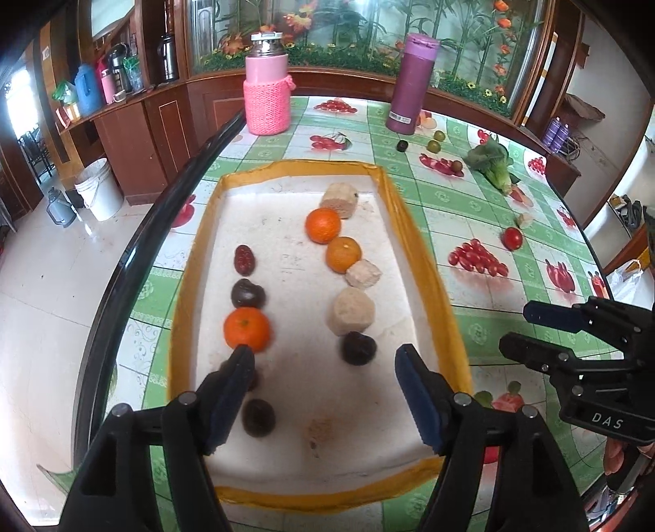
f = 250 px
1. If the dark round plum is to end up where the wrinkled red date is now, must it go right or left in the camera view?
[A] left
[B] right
[A] left
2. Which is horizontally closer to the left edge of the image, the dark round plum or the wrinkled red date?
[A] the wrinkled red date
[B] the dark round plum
[A] the wrinkled red date
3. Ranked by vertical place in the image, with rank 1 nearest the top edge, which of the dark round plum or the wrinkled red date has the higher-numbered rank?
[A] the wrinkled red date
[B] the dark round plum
[B] the dark round plum
